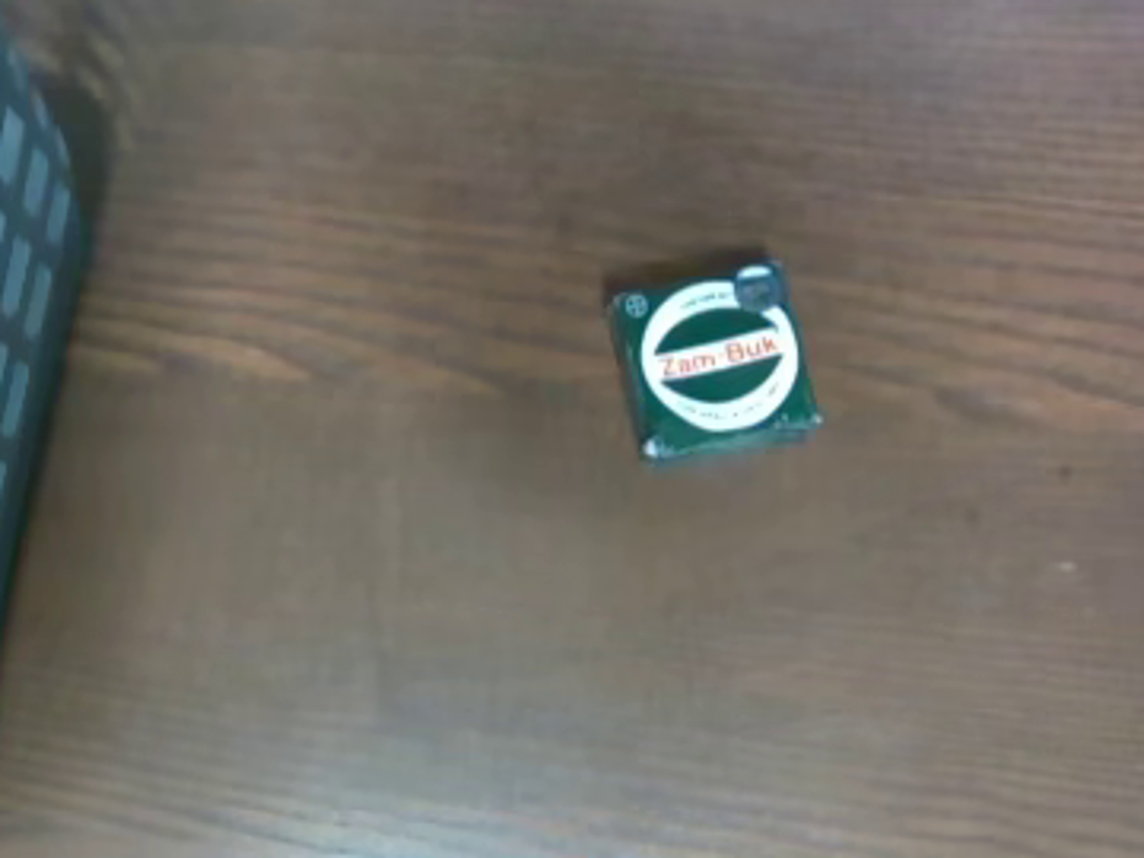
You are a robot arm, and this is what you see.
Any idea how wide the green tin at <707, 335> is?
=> ~6.4 cm
